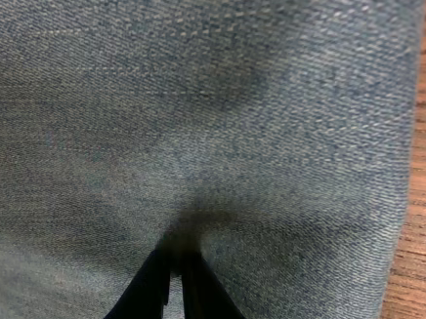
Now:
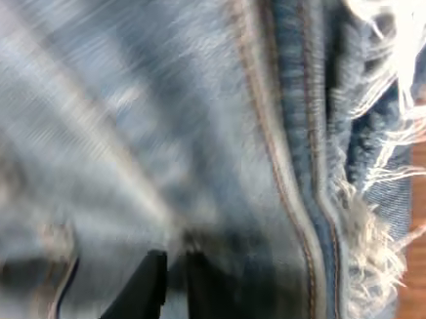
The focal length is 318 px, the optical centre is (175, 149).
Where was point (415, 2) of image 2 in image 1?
out of view
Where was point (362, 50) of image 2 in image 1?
out of view
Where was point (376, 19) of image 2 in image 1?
out of view
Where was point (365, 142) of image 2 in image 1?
out of view
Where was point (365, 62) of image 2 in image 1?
out of view
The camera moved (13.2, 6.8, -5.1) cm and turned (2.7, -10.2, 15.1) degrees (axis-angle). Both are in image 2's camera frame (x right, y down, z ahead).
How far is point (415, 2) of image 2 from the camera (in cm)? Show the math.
Same point in image 1: out of view, so can't triangulate
Depth ~ 7.2 cm
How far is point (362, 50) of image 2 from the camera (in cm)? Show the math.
Same point in image 1: out of view, so can't triangulate
Depth ~ 7.8 cm
